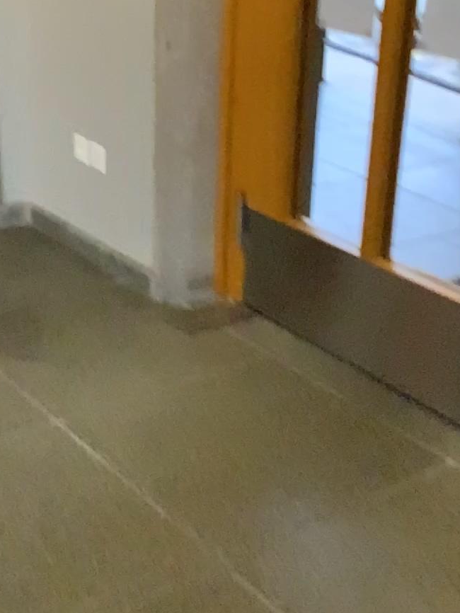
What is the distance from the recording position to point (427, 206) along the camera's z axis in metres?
4.23

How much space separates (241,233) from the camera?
3.35 m

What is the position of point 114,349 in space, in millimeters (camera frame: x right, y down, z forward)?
(-323, 121, 3162)

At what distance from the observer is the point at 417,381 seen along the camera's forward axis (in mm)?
2877

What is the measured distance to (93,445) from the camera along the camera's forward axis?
2663mm

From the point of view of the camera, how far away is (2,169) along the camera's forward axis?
4.02m

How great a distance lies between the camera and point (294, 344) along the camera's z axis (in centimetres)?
324

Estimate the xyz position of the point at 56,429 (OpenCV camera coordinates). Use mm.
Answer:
(-419, 295, 2725)

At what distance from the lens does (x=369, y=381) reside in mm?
3017

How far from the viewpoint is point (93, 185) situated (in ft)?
12.2

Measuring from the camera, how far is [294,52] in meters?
3.01
